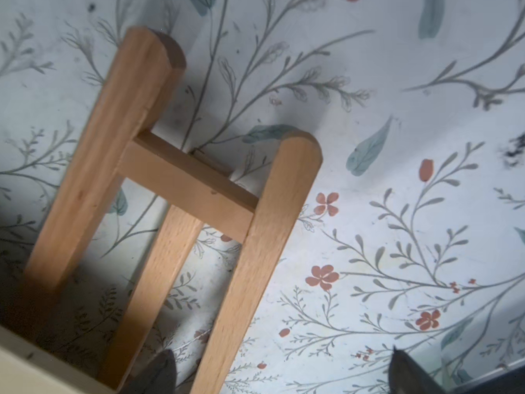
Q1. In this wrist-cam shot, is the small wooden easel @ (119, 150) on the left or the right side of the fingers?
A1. left

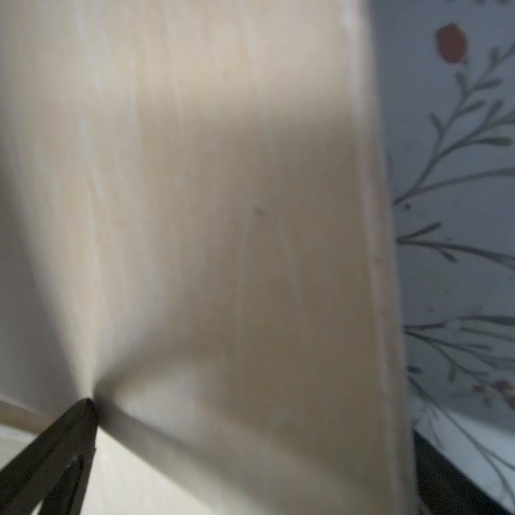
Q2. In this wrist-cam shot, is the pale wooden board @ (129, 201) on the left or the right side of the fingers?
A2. left

